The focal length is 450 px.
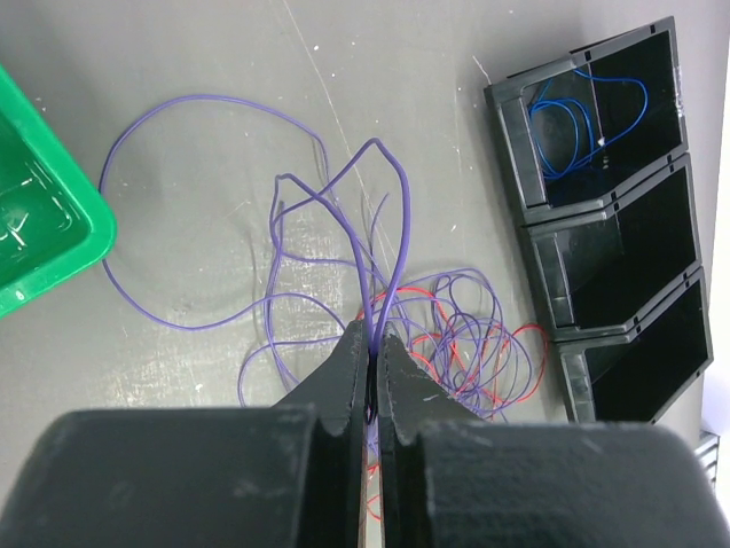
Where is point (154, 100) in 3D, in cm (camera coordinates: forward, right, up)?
(26.5, -12.5, 10.3)

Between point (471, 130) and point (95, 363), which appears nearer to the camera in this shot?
point (95, 363)

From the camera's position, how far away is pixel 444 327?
39.6cm

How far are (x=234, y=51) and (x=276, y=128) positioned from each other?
0.05m

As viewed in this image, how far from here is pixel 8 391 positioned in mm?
248

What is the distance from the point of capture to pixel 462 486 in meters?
0.03

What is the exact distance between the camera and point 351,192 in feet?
1.10

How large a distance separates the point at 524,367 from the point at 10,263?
425mm

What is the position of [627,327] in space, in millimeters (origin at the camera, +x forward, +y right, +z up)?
(399, 238, -48)

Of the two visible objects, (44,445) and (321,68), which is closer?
(44,445)

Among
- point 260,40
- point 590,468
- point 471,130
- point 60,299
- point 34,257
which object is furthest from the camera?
point 471,130

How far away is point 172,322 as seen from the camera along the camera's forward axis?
286 mm

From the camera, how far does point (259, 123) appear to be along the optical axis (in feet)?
0.97

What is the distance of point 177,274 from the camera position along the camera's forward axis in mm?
283

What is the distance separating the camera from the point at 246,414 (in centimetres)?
3.5

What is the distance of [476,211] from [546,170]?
0.311 ft

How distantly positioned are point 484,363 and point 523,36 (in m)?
0.30

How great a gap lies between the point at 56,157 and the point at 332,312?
19.9 centimetres

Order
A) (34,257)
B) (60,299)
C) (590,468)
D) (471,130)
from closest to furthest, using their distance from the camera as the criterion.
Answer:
(590,468) < (34,257) < (60,299) < (471,130)

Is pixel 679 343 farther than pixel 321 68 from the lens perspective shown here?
Yes

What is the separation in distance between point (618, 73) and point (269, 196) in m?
0.36

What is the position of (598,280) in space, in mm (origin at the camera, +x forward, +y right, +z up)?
(479, 253, -7)

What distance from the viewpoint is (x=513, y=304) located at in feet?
1.43
